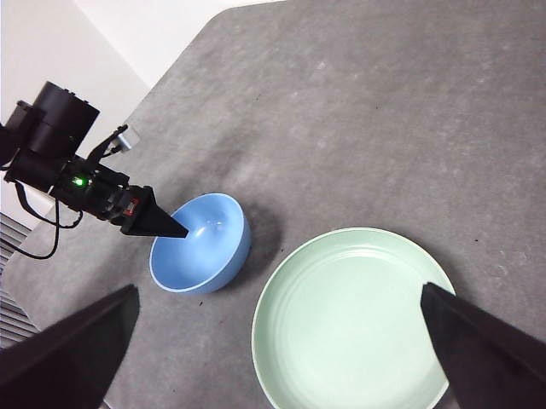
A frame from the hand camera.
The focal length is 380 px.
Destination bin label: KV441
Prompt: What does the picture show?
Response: A blue bowl and a pale green plate sit on a grey surface, with a black robot gripper reaching in at the left and dark gripper fingers at the bottom edge.

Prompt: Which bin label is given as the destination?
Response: KV441

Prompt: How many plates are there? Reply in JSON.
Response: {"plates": 1}

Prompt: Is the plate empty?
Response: Yes, it's empty.

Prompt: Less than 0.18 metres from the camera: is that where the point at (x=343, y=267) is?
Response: no

